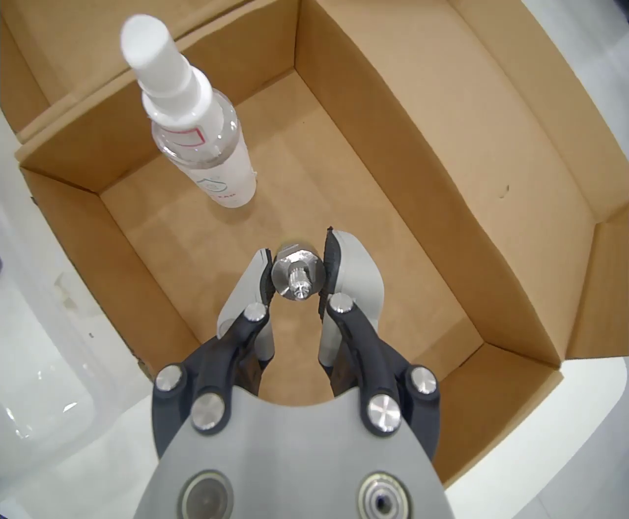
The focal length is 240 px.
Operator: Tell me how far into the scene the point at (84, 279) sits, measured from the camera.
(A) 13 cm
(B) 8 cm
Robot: A
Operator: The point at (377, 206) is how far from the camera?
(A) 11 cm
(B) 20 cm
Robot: B
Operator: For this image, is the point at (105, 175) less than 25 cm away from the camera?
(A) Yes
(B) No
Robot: A
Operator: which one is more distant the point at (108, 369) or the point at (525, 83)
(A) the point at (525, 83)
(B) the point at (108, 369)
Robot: A
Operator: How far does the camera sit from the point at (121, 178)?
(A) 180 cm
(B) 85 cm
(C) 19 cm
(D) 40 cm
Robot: C
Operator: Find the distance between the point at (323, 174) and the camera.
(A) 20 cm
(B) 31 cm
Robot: A
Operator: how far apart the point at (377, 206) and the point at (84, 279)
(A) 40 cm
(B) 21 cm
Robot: B
